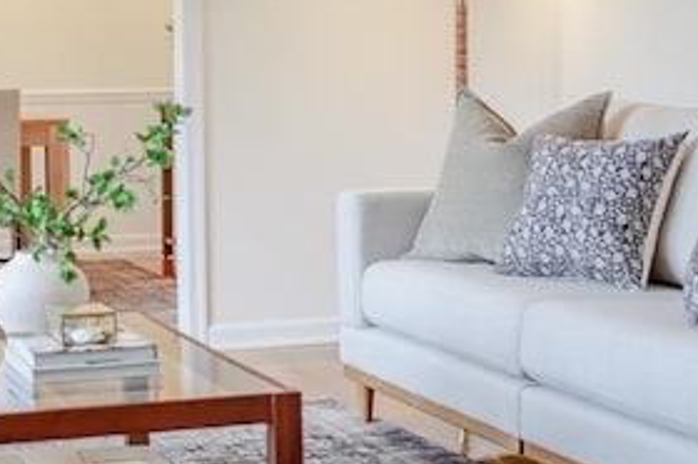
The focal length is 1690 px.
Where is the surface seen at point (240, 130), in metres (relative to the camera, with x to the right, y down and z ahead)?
(-0.38, -0.35, 5.84)

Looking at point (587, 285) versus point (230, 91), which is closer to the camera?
point (587, 285)

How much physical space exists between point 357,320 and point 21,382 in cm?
166

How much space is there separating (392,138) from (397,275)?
1818 millimetres

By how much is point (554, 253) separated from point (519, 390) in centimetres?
44

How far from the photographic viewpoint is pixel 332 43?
594cm

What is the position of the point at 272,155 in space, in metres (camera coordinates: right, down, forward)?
(-0.27, -0.27, 5.90)

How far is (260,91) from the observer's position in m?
5.86

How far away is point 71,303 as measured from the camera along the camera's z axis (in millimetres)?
3348

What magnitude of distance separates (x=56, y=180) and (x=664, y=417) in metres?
4.65

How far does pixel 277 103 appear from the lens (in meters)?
5.89

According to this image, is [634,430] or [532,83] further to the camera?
[532,83]

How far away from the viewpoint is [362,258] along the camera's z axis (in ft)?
14.8

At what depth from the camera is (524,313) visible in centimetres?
367

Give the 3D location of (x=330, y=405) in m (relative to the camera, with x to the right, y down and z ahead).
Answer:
(-0.05, 0.48, 4.77)

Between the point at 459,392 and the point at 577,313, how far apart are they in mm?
564

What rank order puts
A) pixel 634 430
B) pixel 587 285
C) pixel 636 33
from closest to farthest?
pixel 634 430 → pixel 587 285 → pixel 636 33

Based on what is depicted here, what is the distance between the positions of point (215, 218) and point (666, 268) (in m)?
2.26

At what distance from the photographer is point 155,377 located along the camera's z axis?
3.05 metres

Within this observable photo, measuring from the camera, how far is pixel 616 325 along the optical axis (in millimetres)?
3316

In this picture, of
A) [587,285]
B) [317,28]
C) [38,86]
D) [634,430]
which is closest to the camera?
[634,430]

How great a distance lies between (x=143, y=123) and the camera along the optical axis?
8.57 m
